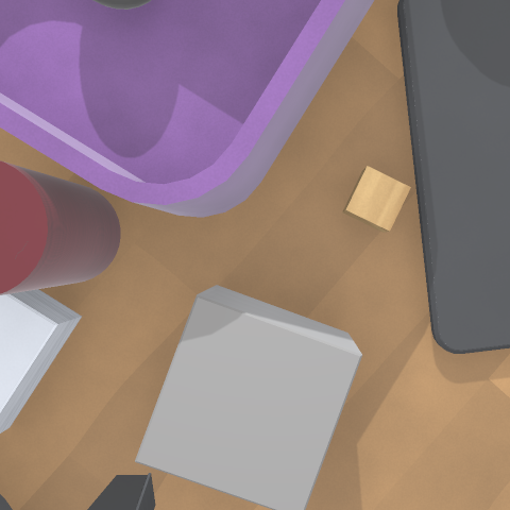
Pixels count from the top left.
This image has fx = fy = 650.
Q: Can you tell me the distance from the gripper's fingers to the block at (251, 400)?
A: 63 millimeters
Q: Can you tell me the distance from the gripper's fingers to the cube at (376, 200)?
A: 125 millimeters
Q: Can you tell me the distance from the gripper's fingers to the phone?
A: 158 millimeters
Q: Can you tell me the distance from the gripper's fingers to the cylinder?
A: 124 millimeters
Q: Can you tell me the distance from the gripper's fingers to pixel (156, 21)?
A: 203 millimeters
Q: Can you tell me the distance from the gripper's fingers to pixel (92, 283)?
A: 158 millimeters
